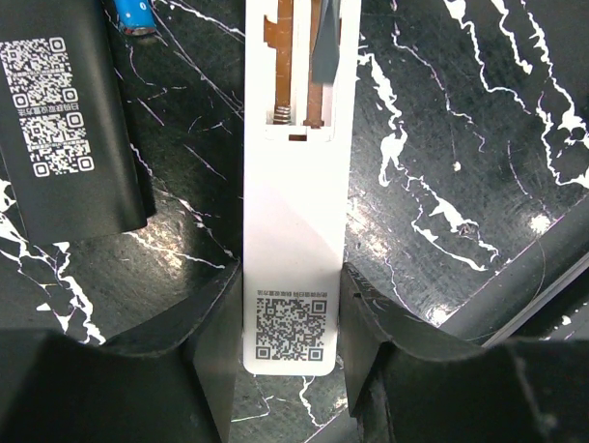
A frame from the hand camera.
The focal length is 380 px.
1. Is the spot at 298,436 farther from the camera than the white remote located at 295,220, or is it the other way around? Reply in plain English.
Given the spot at 298,436 and the white remote located at 295,220, the farther one from the lens is the spot at 298,436.
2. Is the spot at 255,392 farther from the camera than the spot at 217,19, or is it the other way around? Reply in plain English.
Given the spot at 255,392 and the spot at 217,19, the farther one from the lens is the spot at 255,392.
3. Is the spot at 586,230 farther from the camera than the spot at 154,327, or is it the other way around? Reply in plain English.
Given the spot at 586,230 and the spot at 154,327, the farther one from the lens is the spot at 586,230.
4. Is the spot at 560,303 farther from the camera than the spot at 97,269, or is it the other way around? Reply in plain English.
Given the spot at 560,303 and the spot at 97,269, the farther one from the lens is the spot at 560,303.
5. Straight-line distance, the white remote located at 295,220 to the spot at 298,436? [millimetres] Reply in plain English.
The segment joining the white remote located at 295,220 and the spot at 298,436 has a length of 111 mm.
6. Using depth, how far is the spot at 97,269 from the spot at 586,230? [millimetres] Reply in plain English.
The distance of the spot at 97,269 from the spot at 586,230 is about 229 mm.
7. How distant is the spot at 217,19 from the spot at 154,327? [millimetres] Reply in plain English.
The spot at 154,327 and the spot at 217,19 are 106 mm apart.
